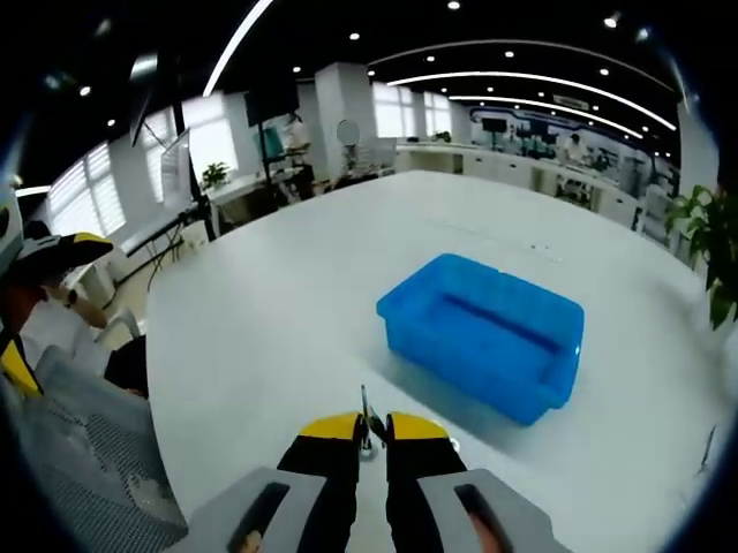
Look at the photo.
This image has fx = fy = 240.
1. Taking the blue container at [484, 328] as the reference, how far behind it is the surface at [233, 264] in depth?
Approx. 7.6 in.
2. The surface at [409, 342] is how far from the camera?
Approx. 7.9 in.
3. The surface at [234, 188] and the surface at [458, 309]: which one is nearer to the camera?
The surface at [458, 309].
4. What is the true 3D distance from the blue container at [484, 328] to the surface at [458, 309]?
Approx. 1.6 in.
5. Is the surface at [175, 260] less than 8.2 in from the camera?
No.
